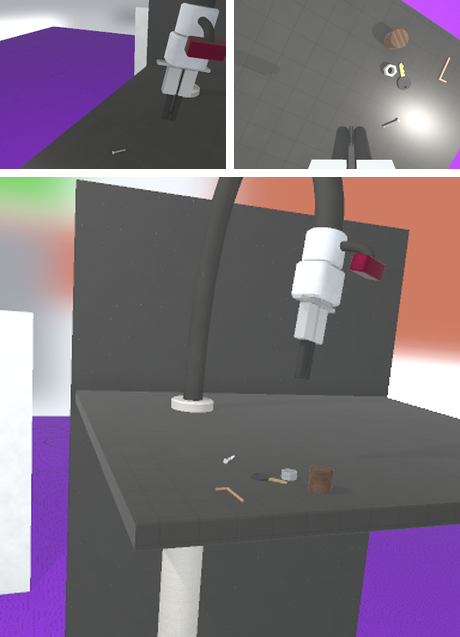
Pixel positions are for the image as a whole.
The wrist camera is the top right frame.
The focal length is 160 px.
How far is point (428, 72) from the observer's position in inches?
11.70

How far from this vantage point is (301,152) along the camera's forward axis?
27.9 centimetres

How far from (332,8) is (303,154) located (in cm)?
25.6

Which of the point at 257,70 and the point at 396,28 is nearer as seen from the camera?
the point at 257,70

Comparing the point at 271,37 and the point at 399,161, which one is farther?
the point at 399,161

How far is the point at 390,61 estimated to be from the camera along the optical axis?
28.3 cm

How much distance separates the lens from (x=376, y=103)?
28.9 cm

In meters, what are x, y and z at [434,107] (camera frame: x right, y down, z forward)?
(0.172, 0.045, 0.309)

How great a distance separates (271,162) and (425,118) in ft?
0.968

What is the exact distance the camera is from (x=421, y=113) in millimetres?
306

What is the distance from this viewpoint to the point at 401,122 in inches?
11.88

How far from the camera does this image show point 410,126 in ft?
1.003

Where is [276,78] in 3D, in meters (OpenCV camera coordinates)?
(-0.115, -0.010, 0.257)

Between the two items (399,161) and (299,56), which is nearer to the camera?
(299,56)

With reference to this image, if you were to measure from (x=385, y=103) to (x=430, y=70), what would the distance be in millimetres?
104

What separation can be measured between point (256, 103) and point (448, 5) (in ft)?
4.919

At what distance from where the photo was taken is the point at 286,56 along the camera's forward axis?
25.6cm
